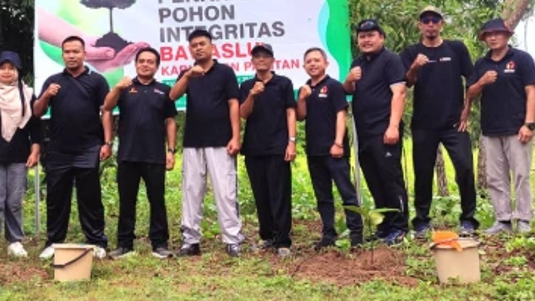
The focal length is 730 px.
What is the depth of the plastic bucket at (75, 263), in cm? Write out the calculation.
Opposite edges: (52, 263), (93, 263)
Real size ≈ 26.9 cm
Apparent size = 93 − 52 = 41 px
Distance from the camera = focal length × real size ÷ apparent size = 730 × 26.9 ÷ 41 = 479.0 cm
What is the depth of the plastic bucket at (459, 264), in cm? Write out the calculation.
Opposite edges: (434, 261), (479, 261)
Real size ≈ 27.7 cm
Apparent size = 479 − 434 = 45 px
Distance from the camera = focal length × real size ÷ apparent size = 730 × 27.7 ÷ 45 = 449.4 cm
